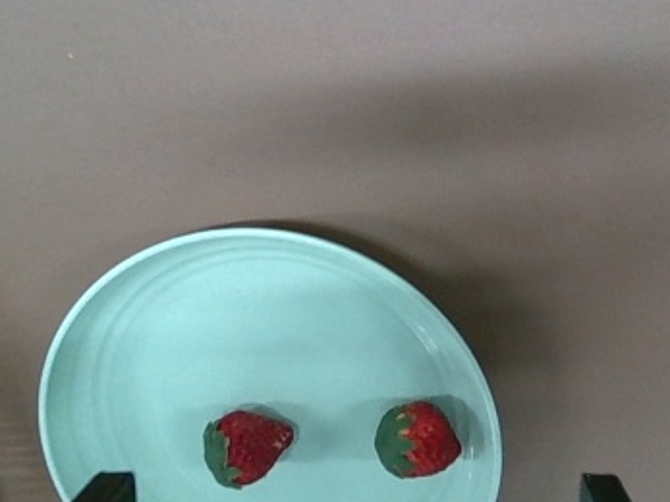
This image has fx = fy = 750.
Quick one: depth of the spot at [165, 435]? 14 inches
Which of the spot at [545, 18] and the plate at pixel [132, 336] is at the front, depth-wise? the spot at [545, 18]
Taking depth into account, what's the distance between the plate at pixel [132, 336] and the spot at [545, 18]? 9 inches
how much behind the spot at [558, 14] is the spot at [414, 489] 3 inches
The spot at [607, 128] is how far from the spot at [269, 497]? 9 inches
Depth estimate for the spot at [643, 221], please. 11 inches
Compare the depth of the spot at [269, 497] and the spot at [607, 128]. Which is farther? the spot at [269, 497]
